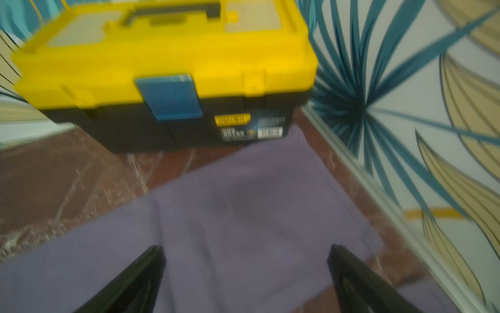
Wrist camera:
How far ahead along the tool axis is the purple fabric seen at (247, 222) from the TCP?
That'd be 13.5 centimetres.
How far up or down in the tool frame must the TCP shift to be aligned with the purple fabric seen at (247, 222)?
It's 11.7 centimetres down.
